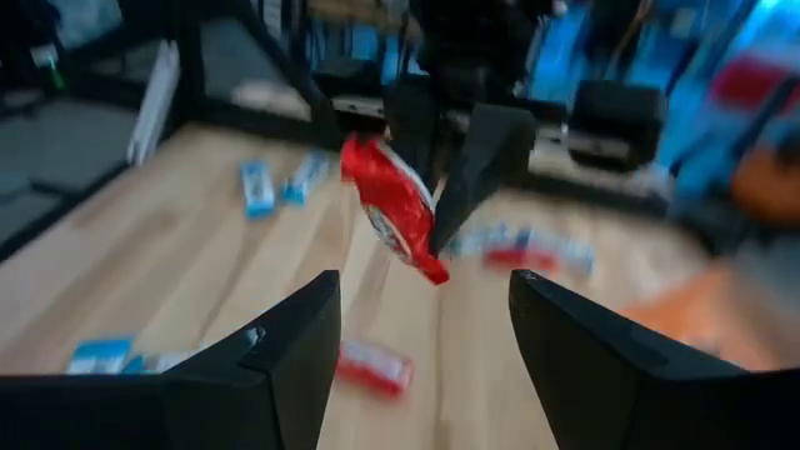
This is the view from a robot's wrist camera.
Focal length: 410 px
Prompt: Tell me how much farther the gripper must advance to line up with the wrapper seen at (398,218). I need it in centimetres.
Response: roughly 6.7 centimetres

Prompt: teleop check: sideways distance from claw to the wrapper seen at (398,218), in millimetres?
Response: 10 millimetres left

